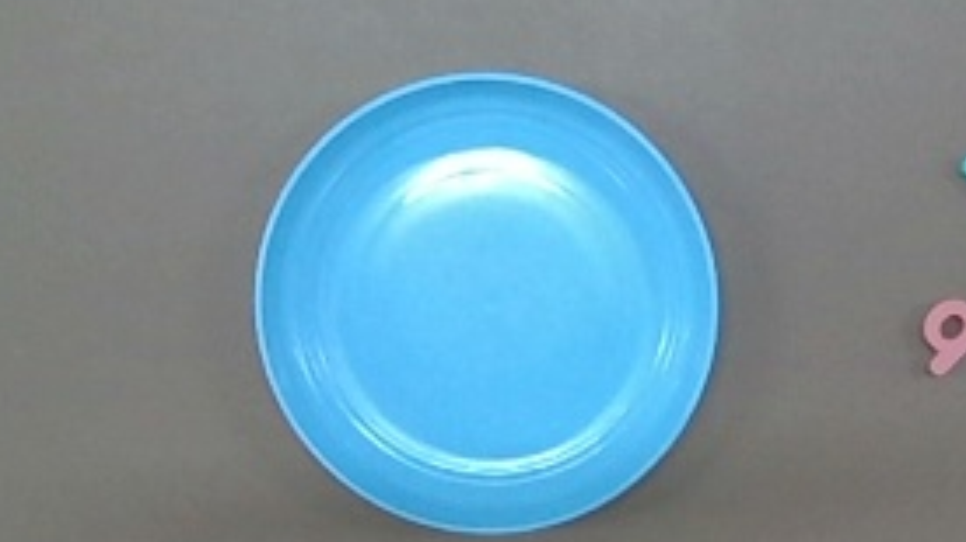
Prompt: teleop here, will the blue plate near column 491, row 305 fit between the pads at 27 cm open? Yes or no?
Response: yes

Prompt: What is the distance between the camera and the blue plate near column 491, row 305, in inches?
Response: 23.6 in

